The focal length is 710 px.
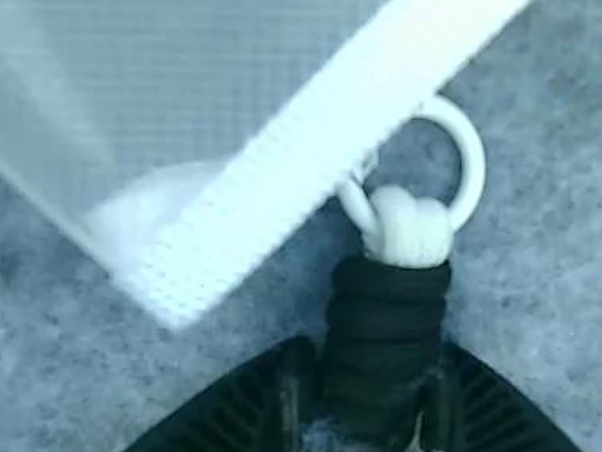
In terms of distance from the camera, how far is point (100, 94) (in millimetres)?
108

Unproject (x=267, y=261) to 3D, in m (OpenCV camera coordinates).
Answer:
(-0.005, 0.006, 0.115)

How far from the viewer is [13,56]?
10.8 centimetres

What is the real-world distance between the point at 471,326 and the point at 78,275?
0.064 metres

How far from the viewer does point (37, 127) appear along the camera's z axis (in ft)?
0.364

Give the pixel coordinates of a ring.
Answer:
(452,158)

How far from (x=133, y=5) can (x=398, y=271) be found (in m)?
0.053

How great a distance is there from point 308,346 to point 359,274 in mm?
19

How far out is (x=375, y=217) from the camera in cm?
10.5

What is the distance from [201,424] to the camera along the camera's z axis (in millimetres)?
103

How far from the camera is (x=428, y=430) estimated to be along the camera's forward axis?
106 millimetres

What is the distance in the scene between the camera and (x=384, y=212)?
104 mm

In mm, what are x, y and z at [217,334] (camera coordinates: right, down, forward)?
(-14, 18, 119)

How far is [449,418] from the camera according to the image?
0.104 m

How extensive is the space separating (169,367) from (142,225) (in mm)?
26

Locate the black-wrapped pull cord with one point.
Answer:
(383,318)
